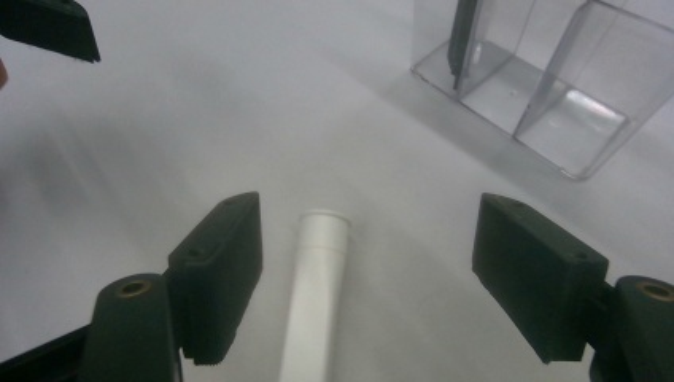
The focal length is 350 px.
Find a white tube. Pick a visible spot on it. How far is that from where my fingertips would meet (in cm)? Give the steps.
Where the fingertips would meet: at (363, 211), depth ≈ 11.2 cm
White tube: at (318, 303), depth ≈ 14.7 cm
Forward = object depth − fingertip depth = 14.7 − 11.2 = 3.5 cm
Right of the fingertips ≈ -1.6 cm
Down from the fingertips ≈ 4.1 cm
Total distance = √(forward² + right² + down²) = √(3.5² + (-1.6)² + 4.1²) = 5.6 cm
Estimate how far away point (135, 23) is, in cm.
30.3
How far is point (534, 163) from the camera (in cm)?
19.3
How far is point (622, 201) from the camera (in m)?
0.176
